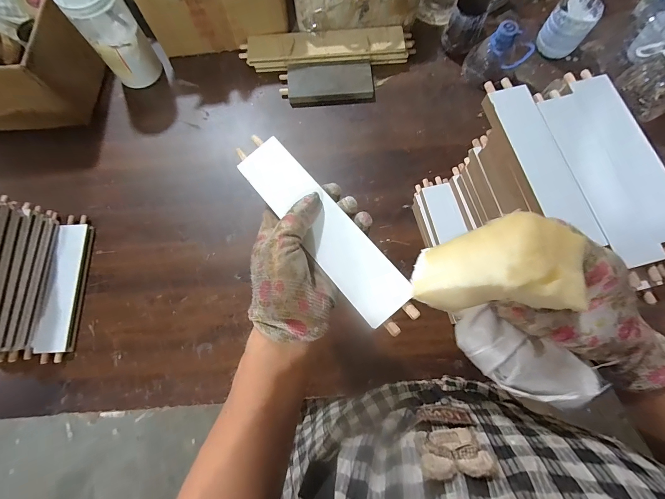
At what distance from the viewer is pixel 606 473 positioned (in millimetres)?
182

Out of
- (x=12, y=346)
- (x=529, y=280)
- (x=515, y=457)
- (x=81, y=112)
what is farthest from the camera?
(x=81, y=112)

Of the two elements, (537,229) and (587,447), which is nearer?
(537,229)

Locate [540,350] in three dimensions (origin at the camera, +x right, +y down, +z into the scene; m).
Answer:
(0.143, 0.069, 0.210)

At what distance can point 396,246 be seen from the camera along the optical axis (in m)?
0.483

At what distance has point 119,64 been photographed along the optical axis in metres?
0.522

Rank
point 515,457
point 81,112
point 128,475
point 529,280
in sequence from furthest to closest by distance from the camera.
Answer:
point 128,475 → point 81,112 → point 515,457 → point 529,280

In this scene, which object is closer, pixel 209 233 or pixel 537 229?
pixel 537 229

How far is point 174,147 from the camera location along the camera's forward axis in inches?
20.98

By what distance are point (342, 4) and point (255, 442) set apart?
25.40 inches

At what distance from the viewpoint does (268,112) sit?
0.552m

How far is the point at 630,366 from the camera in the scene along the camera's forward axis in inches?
8.40

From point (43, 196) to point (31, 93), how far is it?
16.1cm

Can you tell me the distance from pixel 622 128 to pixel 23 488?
74.15 inches

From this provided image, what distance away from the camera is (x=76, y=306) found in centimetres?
45.6

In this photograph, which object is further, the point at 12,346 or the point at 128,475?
the point at 128,475

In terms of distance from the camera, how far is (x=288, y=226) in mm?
239

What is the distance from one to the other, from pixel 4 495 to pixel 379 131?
174.1cm

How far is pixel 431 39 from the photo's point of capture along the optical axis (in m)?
0.644

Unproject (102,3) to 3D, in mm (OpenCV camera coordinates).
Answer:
(-336, -360, 448)

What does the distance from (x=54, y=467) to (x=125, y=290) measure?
122.5 centimetres

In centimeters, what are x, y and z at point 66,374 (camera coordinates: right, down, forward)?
(-37.7, 17.7, 43.4)

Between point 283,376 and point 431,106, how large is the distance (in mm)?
531
